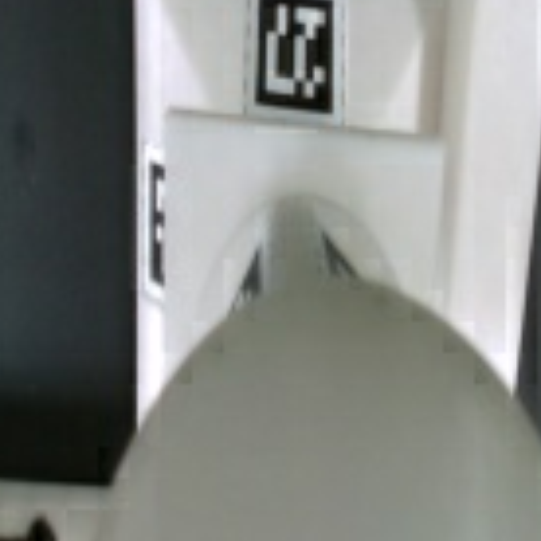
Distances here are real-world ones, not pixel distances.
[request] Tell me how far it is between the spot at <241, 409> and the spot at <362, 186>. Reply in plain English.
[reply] The Euclidean distance from the spot at <241, 409> to the spot at <362, 186> measures 0.062 m.
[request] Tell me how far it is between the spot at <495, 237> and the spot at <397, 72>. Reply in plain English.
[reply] The Euclidean distance from the spot at <495, 237> to the spot at <397, 72> measures 0.036 m.
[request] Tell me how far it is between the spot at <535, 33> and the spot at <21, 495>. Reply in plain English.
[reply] The Euclidean distance from the spot at <535, 33> to the spot at <21, 495> measures 0.163 m.
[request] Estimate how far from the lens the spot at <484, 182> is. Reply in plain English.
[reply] The camera sees the spot at <484, 182> at a depth of 0.156 m.
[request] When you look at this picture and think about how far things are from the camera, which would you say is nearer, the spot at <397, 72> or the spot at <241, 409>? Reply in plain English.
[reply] In the depth comparison of the spot at <397, 72> and the spot at <241, 409>, the closer one is the spot at <241, 409>.
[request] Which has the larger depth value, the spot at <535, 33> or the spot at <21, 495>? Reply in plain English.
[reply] Ranking the spot at <535, 33> and the spot at <21, 495> by depth, the farther comes out as the spot at <21, 495>.
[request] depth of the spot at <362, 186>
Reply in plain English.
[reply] The camera sees the spot at <362, 186> at a depth of 0.124 m.
